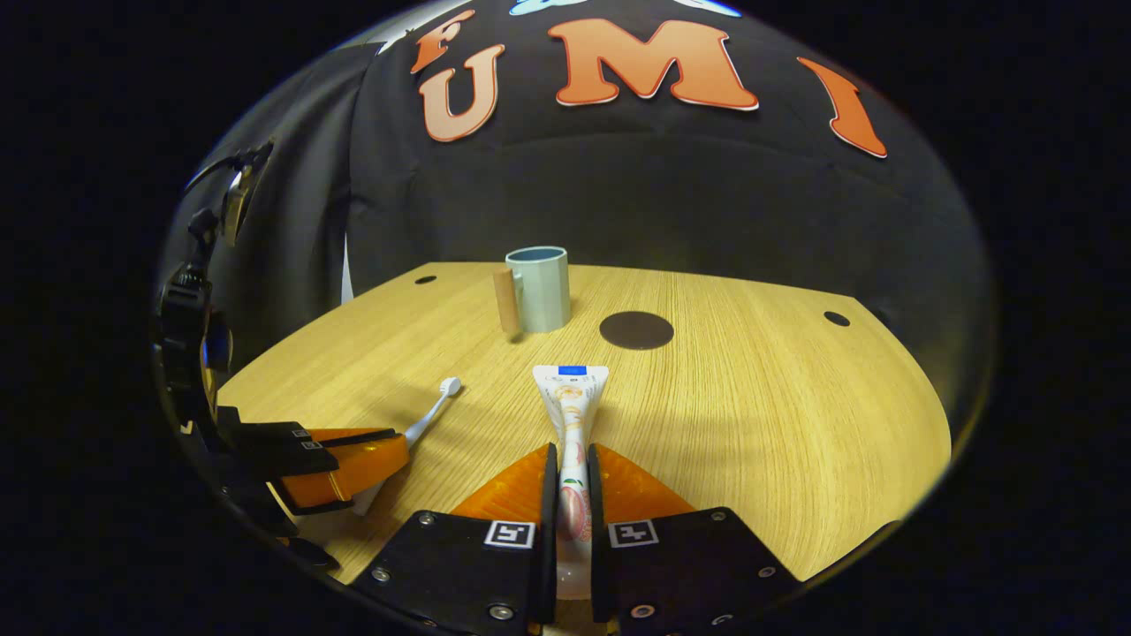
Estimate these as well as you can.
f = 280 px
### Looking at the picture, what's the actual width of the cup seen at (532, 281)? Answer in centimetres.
Somewhere near 8 centimetres.

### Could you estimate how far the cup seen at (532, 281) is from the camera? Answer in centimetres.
Roughly 31 centimetres from the viewpoint.

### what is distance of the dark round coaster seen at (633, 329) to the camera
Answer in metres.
That's 0.33 metres.

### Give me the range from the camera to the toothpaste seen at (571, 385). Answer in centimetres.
Approximately 17 centimetres.

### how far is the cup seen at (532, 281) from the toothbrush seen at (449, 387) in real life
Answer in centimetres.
It comes to 15 centimetres.

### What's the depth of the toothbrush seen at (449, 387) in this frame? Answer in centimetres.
It's roughly 24 centimetres from the lens.

